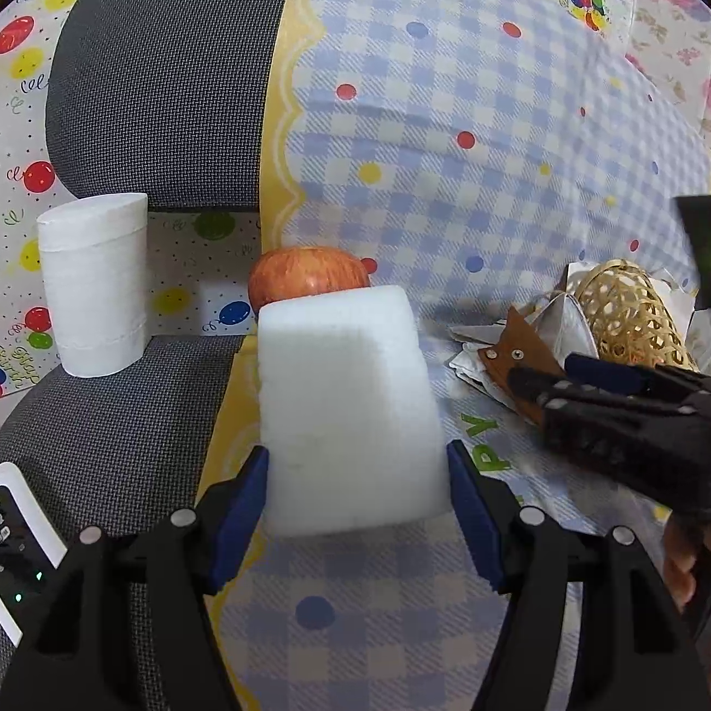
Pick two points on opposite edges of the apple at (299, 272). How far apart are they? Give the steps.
True size ≈ 7.3 cm
Edges: (247, 285), (357, 259)
Apparent size = √((357 − 247)² + (285 − 259)²) = 113 px
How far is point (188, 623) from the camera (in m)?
0.04
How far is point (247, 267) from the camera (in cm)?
39.7
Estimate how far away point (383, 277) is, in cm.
26.1
